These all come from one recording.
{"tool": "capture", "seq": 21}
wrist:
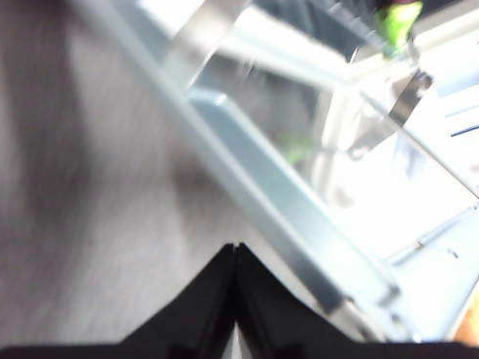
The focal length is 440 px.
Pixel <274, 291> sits 0.099 meters from the camera.
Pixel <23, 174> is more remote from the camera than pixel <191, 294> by 0.071 meters.
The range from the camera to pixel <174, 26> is 0.144 meters.
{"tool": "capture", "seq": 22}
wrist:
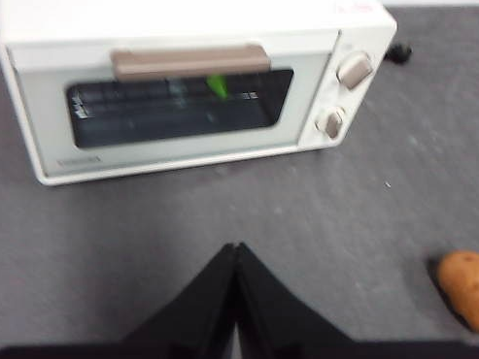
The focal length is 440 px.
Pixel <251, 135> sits 0.508 meters from the camera.
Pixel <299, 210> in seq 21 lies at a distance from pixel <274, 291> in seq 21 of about 0.027 meters.
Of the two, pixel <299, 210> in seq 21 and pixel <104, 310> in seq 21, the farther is pixel <104, 310> in seq 21.
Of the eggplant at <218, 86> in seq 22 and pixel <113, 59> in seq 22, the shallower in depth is pixel <113, 59> in seq 22.
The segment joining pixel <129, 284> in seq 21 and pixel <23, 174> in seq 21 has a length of 0.064 meters.
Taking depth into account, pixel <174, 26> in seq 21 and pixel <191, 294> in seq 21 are 0.090 meters apart.
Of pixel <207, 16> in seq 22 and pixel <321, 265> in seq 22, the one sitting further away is pixel <321, 265> in seq 22.
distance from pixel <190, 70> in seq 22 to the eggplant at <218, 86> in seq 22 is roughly 0.090 meters
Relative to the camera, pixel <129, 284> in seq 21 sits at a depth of 0.193 meters.
